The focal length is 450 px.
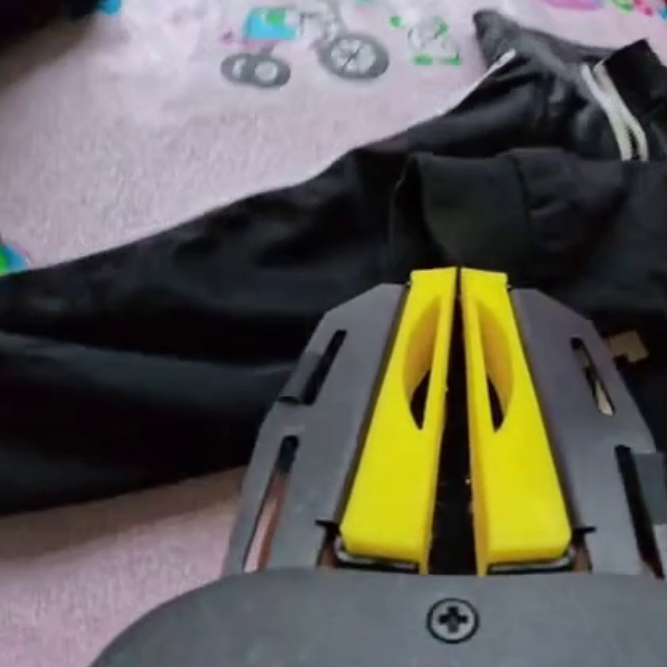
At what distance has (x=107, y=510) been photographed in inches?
9.73

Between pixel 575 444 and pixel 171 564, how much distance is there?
255mm

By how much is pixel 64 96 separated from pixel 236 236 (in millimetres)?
194

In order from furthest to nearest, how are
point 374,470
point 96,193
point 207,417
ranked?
1. point 96,193
2. point 207,417
3. point 374,470

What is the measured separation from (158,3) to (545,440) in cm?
41.9

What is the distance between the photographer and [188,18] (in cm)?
30.7

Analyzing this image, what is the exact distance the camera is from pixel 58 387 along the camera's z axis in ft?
0.664

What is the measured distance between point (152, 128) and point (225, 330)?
16.1 centimetres

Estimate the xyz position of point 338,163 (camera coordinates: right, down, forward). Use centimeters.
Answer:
(0.0, -10.7, 27.2)

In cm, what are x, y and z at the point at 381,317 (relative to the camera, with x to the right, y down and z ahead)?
(1.1, -0.4, 10.5)

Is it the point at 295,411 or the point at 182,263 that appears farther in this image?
the point at 182,263

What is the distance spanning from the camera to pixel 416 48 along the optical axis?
1.076 feet

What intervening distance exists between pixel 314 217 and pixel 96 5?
11.15 inches

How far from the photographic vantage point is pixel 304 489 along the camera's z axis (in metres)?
0.074

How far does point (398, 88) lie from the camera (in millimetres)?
319

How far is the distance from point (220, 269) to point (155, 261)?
0.036 m

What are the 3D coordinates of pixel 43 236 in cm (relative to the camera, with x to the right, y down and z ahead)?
(-19.5, -5.7, 26.6)

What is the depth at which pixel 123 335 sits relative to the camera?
23.3cm

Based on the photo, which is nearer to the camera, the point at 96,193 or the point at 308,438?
the point at 308,438

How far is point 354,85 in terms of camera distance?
0.314 metres

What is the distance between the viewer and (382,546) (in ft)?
0.215

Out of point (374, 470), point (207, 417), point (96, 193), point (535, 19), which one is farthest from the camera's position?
point (535, 19)

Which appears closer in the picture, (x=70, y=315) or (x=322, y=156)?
(x=70, y=315)
